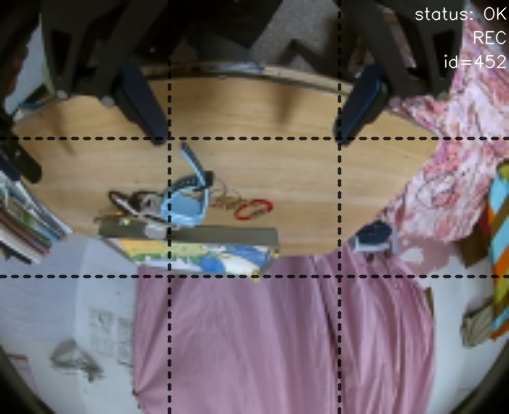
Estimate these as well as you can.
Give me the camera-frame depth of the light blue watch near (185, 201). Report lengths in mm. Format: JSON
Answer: {"value_mm": 237}
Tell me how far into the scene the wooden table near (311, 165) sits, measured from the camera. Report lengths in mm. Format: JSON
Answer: {"value_mm": 211}
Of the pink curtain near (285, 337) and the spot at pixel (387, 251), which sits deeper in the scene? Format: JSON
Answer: {"value": "spot at pixel (387, 251)"}
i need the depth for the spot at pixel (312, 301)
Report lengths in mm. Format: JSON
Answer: {"value_mm": 790}
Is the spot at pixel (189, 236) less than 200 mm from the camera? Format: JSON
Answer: {"value": false}
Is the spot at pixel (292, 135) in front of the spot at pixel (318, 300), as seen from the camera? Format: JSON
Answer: {"value": true}
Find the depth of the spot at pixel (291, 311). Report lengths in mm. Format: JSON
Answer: {"value_mm": 838}
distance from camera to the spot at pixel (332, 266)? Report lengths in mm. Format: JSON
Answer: {"value_mm": 824}
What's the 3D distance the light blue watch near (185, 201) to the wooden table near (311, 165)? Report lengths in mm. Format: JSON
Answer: {"value_mm": 159}
